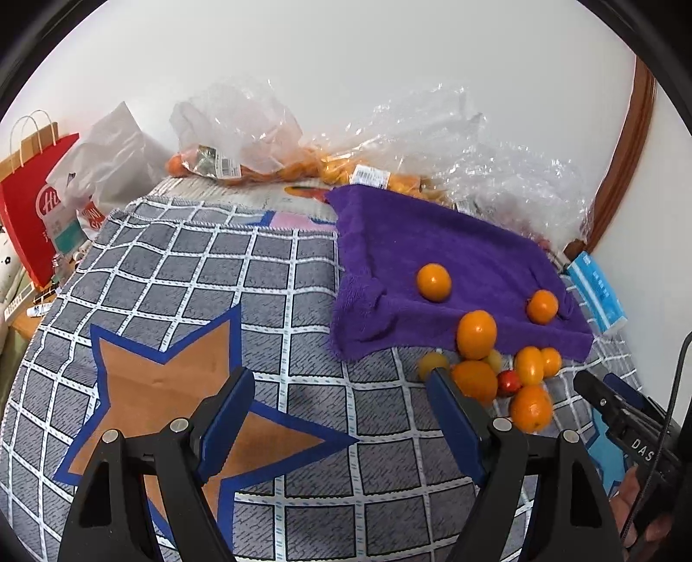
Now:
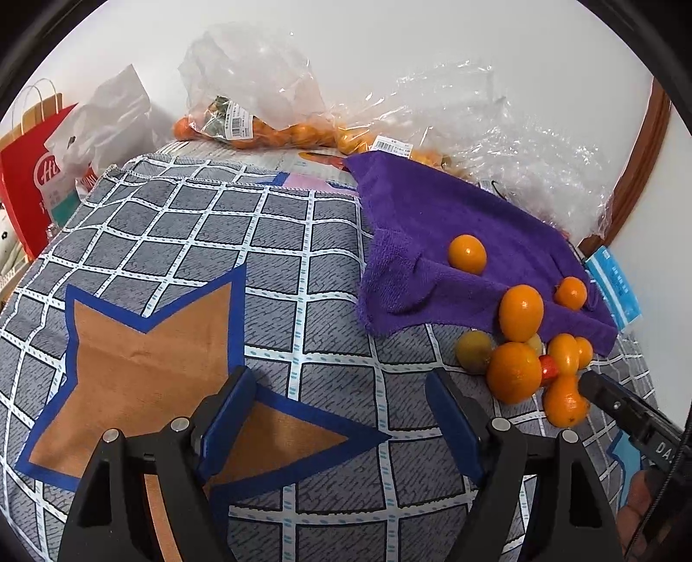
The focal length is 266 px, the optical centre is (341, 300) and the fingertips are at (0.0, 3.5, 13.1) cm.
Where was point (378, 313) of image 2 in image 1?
[347, 343]
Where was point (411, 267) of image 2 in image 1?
[372, 306]
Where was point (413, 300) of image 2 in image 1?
[377, 331]
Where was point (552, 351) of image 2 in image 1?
[518, 363]
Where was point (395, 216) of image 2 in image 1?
[364, 256]
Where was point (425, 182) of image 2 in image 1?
[400, 211]
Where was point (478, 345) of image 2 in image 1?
[436, 364]
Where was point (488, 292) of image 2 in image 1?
[446, 319]
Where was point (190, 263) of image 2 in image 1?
[194, 304]
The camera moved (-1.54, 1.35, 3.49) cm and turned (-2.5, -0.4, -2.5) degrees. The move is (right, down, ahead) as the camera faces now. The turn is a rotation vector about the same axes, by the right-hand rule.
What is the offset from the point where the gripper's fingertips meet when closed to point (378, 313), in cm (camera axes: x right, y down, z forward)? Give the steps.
Same point in image 1: (347, 343)
Lens distortion: small
Corrected for the turn = (347, 343) rotated by (2.5, 0.4, 2.5) degrees = (347, 331)
Shift in x = 347 − 378 = -31 px
Pixels from centre = 347 − 341 = 6 px
Depth = (focal length × move right − pixels from centre × move ahead) / shift = (266 × (-1.54) − 6 × 3.49) / (-31) = (-409.64 − 20.94) / (-31) = -430.58 / (-31) = 13.9 cm
Right of the camera = (x − centre x) × depth / focal length = (378 − 341) × 13.9 / 266 = 1.9 cm
Down from the camera = (y − centre y) × depth / focal length = (313 − 300) × 13.9 / 266 = 0.7 cm
Offset = (right, down, depth) − fingertips = (1.9, 0.7, 13.9) − (0.0, 3.5, 13.1) = (1.9, -2.8, 0.8) cm
Between the fingers? no
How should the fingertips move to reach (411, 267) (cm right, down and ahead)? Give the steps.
Same point in image 1: (372, 306)
Lens distortion: small
Corrected for the turn = (372, 306) rotated by (2.5, 0.4, 2.5) degrees = (374, 296)
Shift in x = 374 − 411 = -37 px
Pixels from centre = 374 − 341 = 33 px
Depth = (focal length × move right − pixels from centre × move ahead) / shift = (266 × (-1.54) − 33 × 3.49) / (-37) = (-409.64 − 115.17) / (-37) = -524.81 / (-37) = 14.2 cm
Right of the camera ≈ 3.9 cm
Down from the camera ≈ -1.8 cm
Offset = (right, down, depth) − fingertips = (3.9, -1.8, 14.2) − (0.0, 3.5, 13.1) = (3.9, -5.3, 1.1) cm
Between the fingers? no
